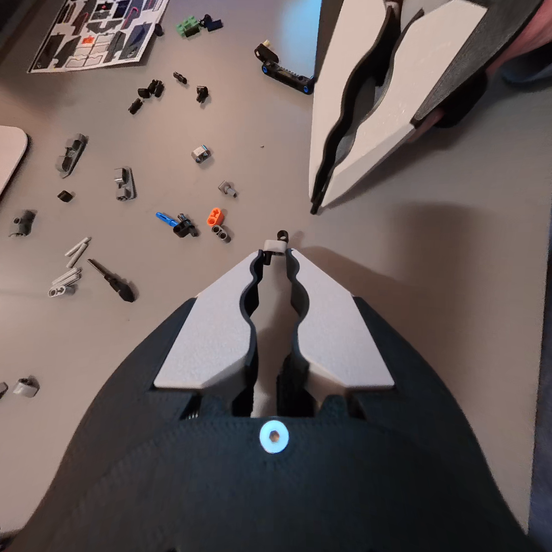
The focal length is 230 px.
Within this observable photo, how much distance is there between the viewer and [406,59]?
10.7 cm

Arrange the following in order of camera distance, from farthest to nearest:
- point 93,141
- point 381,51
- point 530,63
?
point 93,141, point 530,63, point 381,51

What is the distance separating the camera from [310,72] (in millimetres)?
212

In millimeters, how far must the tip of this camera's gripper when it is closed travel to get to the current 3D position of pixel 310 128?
123

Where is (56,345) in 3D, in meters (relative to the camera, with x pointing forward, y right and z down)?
(0.180, -0.171, 0.054)

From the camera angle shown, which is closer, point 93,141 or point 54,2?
point 93,141

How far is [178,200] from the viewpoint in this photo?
0.651 feet

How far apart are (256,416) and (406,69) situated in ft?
0.668

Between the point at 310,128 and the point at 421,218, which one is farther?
the point at 310,128

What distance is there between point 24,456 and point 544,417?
1.070 ft

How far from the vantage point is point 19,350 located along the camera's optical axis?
0.184 m

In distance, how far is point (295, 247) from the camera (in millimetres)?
172

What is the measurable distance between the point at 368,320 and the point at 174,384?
0.066 metres

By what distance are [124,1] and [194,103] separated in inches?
8.24

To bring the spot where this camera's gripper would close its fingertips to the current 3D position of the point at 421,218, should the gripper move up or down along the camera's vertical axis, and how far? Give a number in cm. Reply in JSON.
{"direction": "up", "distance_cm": 2.5}

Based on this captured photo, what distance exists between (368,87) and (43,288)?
0.946 ft

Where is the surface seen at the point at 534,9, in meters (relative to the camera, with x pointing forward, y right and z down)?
(0.083, 0.093, -0.096)

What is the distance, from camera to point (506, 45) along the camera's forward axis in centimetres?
9.2

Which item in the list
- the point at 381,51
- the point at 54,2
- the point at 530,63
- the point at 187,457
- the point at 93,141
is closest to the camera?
the point at 187,457

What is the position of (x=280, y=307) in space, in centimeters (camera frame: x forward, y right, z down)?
(16.3, 0.3, 2.2)

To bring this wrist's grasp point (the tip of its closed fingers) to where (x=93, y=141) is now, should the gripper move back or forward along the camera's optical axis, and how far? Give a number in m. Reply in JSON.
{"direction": "forward", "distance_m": 0.080}

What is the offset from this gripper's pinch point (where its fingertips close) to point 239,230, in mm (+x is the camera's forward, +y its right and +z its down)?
(31, -29, -21)

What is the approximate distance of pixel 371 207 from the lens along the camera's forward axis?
0.171 m

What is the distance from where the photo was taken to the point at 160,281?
18.1cm

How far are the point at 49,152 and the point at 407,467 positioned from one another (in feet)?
1.180

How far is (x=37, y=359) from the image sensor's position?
0.180 meters

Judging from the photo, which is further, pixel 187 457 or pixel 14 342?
pixel 14 342
